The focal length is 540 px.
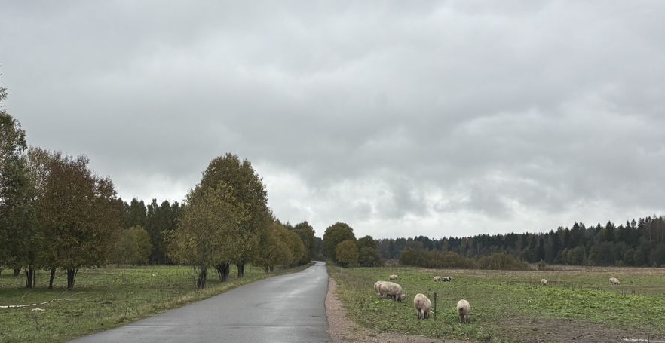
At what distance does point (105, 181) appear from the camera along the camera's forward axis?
4511cm

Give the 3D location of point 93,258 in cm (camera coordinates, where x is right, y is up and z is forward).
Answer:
(-1827, -668, 4100)

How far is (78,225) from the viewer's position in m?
40.3

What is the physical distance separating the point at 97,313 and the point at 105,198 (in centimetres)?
2417

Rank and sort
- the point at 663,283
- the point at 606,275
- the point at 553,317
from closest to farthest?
the point at 553,317, the point at 663,283, the point at 606,275

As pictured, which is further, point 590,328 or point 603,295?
point 603,295

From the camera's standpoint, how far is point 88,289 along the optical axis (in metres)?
40.5

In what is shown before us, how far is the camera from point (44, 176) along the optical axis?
148 feet

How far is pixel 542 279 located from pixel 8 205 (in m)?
52.4

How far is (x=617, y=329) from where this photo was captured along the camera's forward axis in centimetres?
1892

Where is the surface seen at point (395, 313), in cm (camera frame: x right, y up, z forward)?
(269, -609, 2368)

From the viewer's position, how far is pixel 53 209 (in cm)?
3979

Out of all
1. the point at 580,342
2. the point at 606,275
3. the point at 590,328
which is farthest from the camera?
the point at 606,275

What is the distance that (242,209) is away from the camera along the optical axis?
170 feet

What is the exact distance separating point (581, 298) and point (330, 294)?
49.2 ft

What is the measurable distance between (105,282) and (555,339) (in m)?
42.5

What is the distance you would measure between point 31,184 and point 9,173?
86.1 inches

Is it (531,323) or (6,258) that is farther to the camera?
(6,258)

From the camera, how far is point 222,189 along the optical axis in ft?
172

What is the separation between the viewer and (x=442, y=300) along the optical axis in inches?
1282

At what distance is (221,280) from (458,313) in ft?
106

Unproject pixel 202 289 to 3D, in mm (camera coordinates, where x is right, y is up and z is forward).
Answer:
(-8961, -8062, 37184)

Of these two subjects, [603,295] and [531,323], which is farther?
[603,295]
